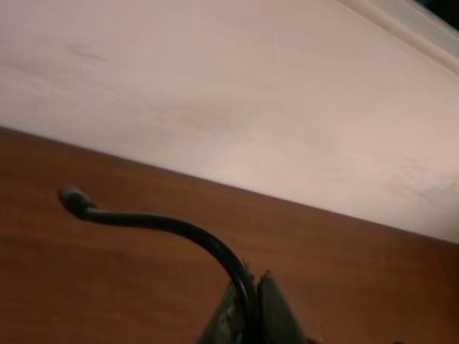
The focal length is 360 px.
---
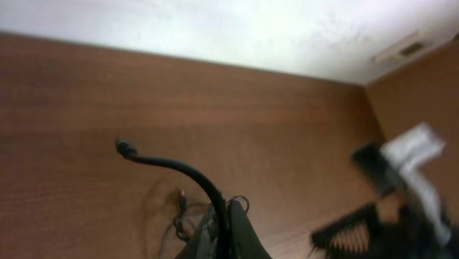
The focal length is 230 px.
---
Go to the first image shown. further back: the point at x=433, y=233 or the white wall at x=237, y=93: the point at x=433, y=233
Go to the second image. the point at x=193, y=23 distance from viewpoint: 40.6 centimetres
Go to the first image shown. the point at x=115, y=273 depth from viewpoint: 47.4 centimetres
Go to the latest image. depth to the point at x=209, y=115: 47.3 centimetres
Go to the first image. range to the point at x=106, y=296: 45.4 centimetres
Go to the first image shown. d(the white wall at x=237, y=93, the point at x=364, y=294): 45.9 centimetres
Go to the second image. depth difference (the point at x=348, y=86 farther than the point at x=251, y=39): 39.4 centimetres
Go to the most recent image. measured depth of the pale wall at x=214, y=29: 43.2 centimetres
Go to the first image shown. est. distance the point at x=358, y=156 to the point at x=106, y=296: 43.2 centimetres
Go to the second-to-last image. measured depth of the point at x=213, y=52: 41.7 centimetres
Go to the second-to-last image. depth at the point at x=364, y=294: 65.7 centimetres
